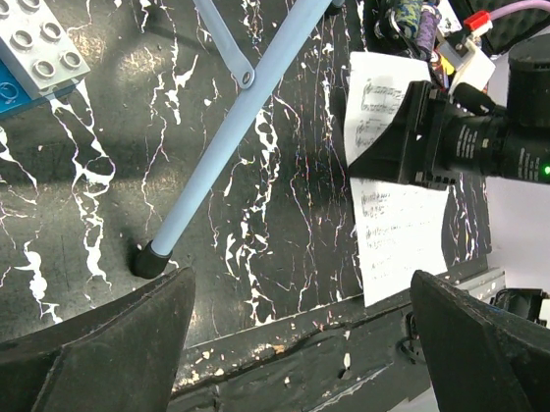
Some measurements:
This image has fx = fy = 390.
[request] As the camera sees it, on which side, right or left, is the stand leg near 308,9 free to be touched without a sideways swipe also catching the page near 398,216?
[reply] left
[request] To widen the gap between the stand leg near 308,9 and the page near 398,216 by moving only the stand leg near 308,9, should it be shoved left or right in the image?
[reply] left
